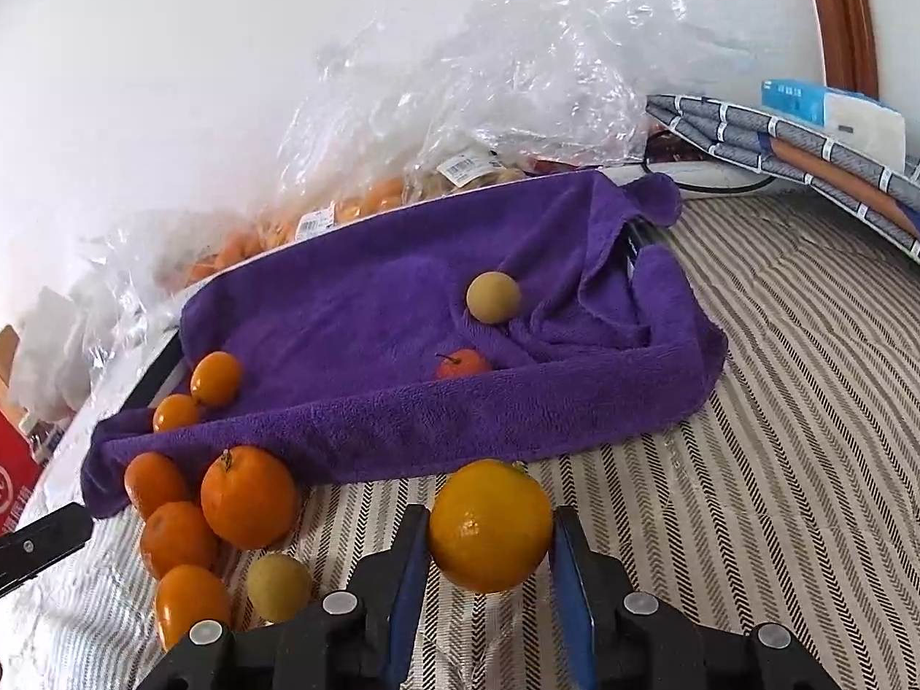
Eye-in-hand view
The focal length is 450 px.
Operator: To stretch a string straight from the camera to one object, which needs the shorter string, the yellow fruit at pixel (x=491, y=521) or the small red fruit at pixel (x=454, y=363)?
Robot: the yellow fruit
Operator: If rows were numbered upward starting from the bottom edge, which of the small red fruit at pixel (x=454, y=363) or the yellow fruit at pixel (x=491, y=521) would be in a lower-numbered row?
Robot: the yellow fruit
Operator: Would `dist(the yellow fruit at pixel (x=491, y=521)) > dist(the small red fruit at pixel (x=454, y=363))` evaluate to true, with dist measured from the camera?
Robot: no
